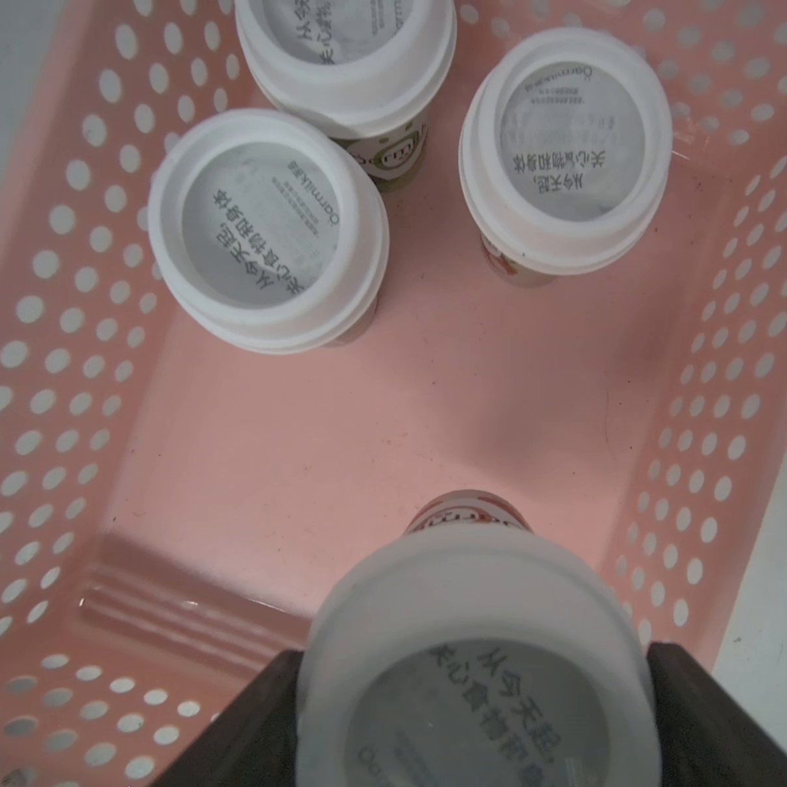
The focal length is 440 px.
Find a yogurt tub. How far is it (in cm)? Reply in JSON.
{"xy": [271, 239], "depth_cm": 14.0}
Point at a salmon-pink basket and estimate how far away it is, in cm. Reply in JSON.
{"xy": [144, 487], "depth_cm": 21.1}
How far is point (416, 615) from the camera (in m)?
0.073
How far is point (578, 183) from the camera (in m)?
0.149
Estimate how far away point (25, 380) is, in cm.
15.9
